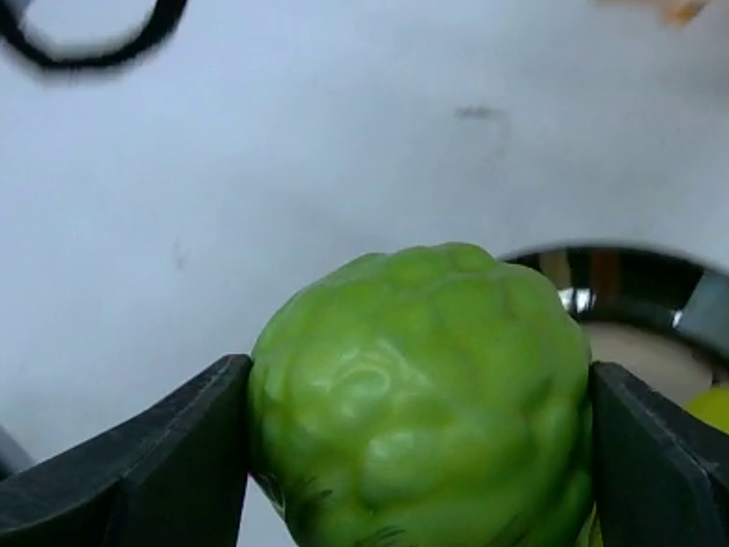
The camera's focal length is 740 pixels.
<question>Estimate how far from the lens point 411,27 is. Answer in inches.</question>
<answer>roughly 15.8 in</answer>
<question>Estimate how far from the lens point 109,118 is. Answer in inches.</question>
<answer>roughly 19.1 in</answer>
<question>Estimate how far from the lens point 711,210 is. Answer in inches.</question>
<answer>roughly 11.6 in</answer>
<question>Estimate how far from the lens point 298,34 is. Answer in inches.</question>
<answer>roughly 17.1 in</answer>
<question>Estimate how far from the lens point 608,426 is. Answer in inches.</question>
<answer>roughly 4.8 in</answer>
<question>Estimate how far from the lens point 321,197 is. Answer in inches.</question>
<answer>roughly 15.3 in</answer>
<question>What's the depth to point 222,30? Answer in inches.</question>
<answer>roughly 18.4 in</answer>
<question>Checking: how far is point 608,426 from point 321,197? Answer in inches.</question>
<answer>roughly 11.1 in</answer>
